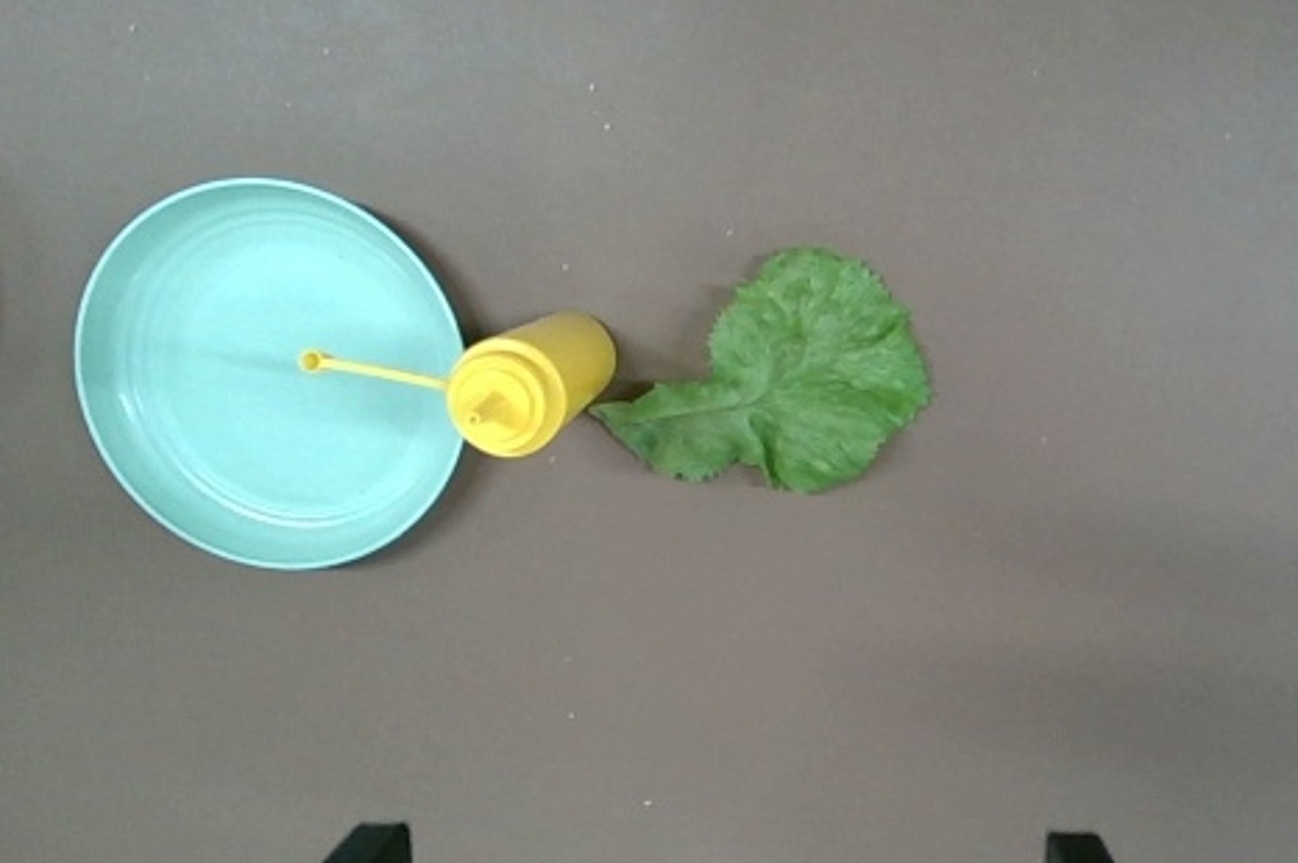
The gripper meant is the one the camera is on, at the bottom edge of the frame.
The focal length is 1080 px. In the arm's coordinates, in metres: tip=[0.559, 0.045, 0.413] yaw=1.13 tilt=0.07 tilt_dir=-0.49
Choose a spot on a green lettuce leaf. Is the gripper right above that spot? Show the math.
Green lettuce leaf: at (817, 368)
Spot straight below the gripper: (781, 439)
Gap right in the picture ≈ 0.018 m
Gap up in the picture ≈ 0.036 m
Picture right, in the arm's axes = (cos(yaw), sin(yaw)) = (cos(1.13), sin(1.13)) = (0.427, 0.904)
Picture up, in the arm's axes = (-sin(yaw), cos(yaw)) = (-0.904, 0.427)
Move = gap right × picture right + gap up × picture up = 0.018 × (0.427, 0.904) + 0.036 × (-0.904, 0.427) = (-0.025, 0.032) m
Target = tip + move = (0.559, 0.045) + (-0.025, 0.032) = (0.534, 0.077) m
Distance to move = √((-0.025)² + 0.032²) = 0.041 m
Lined up (within 0.02 m)? 0.041 ≥ 0.02, so no
